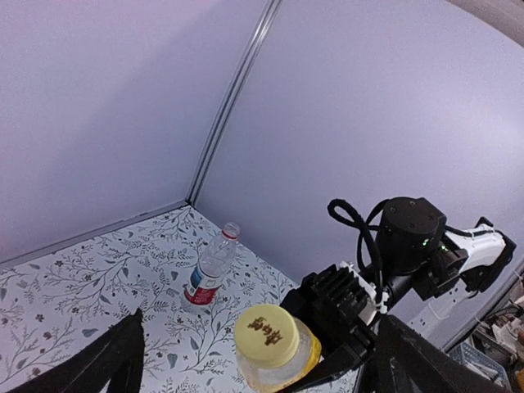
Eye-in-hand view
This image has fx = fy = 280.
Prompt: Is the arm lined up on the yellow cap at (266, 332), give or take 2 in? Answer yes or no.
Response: Yes

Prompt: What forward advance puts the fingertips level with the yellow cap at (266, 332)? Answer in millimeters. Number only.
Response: 19

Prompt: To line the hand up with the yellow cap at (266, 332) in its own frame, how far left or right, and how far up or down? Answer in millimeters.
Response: right by 3, down by 24

